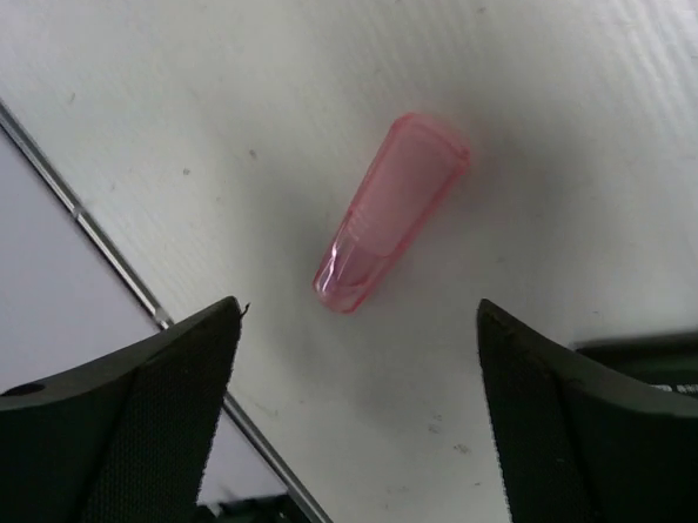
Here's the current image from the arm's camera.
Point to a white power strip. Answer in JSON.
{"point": null}
Left or right of the claw is the pink translucent highlighter at [394, 209]? Answer in JSON.
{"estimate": "right"}
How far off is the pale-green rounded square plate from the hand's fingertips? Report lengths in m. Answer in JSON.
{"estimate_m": null}
